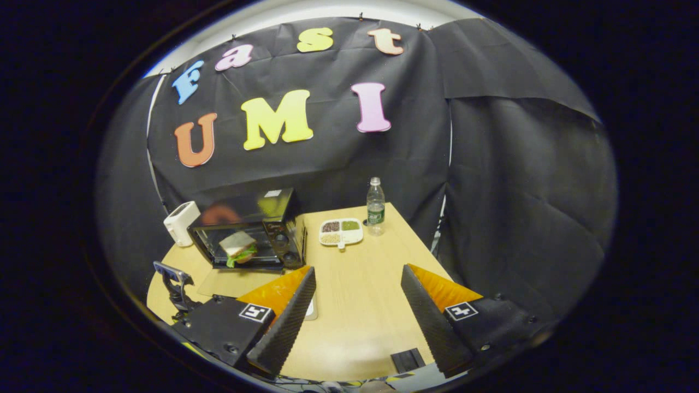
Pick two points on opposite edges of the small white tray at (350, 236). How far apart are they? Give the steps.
Actual size ≈ 15.8 cm
Opposite edges: (319, 233), (362, 233)
Size in pixels = 362 − 319 = 43 px
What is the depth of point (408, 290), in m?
0.116
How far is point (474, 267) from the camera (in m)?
0.654
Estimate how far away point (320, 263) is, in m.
0.490
